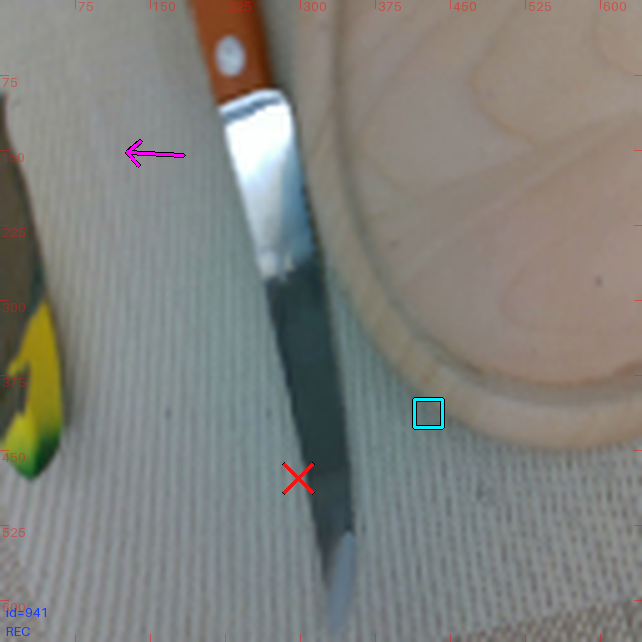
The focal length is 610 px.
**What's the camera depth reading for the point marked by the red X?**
Somewhere near 18.6 cm.

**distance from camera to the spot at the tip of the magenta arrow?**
The depth is 16.5 cm.

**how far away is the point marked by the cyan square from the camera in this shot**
It's about 18.3 cm away.

